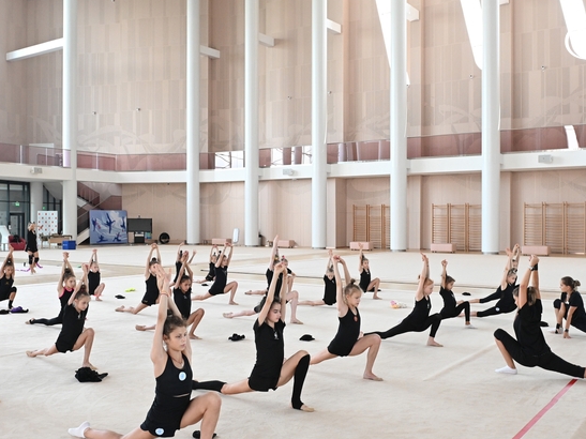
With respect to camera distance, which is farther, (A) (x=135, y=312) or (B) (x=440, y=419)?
(A) (x=135, y=312)

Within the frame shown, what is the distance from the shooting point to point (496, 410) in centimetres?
580

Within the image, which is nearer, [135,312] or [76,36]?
[135,312]

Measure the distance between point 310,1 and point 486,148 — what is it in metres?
14.5

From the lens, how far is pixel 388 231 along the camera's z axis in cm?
3396

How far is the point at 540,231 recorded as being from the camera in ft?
100

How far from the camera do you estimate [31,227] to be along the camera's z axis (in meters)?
19.3

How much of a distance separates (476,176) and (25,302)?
82.1ft

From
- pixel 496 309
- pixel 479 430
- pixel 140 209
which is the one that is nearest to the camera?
pixel 479 430

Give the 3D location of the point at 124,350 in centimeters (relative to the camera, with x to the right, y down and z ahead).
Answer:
(-228, 178, 802)

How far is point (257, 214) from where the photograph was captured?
36.0m

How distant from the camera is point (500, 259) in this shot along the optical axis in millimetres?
26179

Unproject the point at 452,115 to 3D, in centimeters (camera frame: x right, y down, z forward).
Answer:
(845, -556, 3276)

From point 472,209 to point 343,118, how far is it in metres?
8.86

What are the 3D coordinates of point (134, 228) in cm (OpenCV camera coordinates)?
(-1017, 58, 3804)

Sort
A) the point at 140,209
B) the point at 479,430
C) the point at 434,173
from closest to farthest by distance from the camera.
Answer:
the point at 479,430
the point at 434,173
the point at 140,209

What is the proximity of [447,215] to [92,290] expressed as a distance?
2404 centimetres

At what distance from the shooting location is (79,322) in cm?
689

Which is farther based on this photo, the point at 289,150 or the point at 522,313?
the point at 289,150

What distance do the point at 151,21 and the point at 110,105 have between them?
247 inches

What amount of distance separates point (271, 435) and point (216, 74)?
37.0 meters

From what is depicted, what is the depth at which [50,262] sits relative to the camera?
74.4 ft

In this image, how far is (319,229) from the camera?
33421mm
